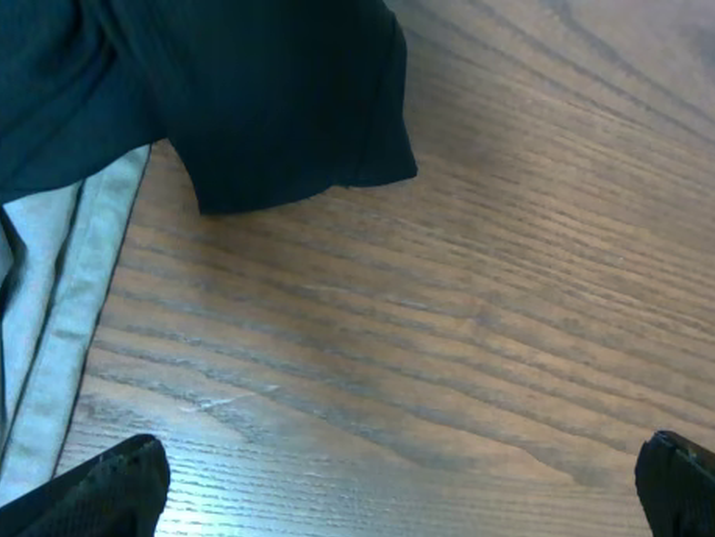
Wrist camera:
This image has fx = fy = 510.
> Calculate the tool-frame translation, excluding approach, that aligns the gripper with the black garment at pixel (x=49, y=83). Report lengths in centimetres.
11.6 centimeters left, 5.8 centimeters up
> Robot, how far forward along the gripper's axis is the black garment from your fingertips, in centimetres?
approximately 10.5 centimeters
